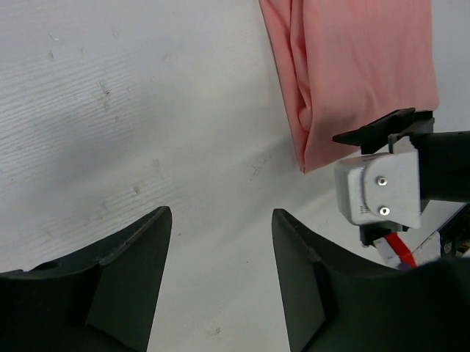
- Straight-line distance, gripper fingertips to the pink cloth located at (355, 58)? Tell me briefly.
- Measured from the fingertips, the pink cloth is 27.5cm away.
